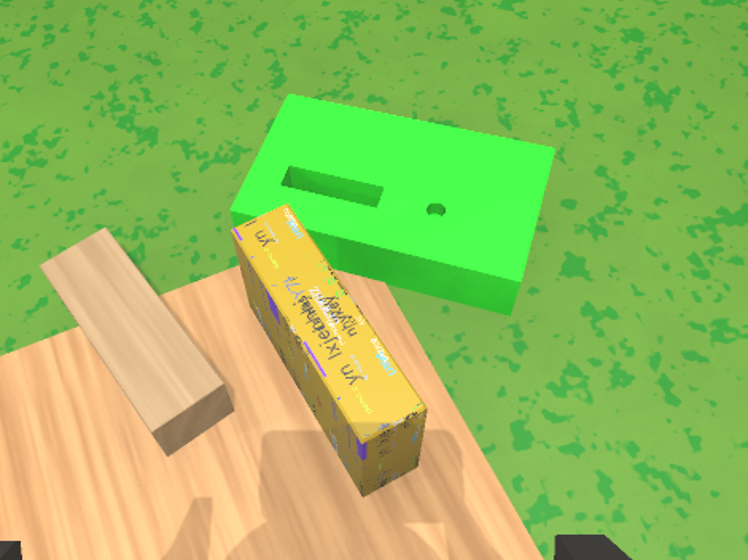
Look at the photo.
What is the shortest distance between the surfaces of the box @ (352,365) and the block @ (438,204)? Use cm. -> ~1 centimetre
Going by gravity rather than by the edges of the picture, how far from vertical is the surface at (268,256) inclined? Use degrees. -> ~90°
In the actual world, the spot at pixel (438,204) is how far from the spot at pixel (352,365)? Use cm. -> ~9 centimetres
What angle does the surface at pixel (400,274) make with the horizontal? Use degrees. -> ~90°
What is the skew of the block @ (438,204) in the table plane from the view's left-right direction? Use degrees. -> ~17°
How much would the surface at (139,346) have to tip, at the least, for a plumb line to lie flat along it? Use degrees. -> ~90°
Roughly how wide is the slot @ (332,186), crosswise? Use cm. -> ~1 centimetre
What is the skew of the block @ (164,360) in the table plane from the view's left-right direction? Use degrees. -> ~51°
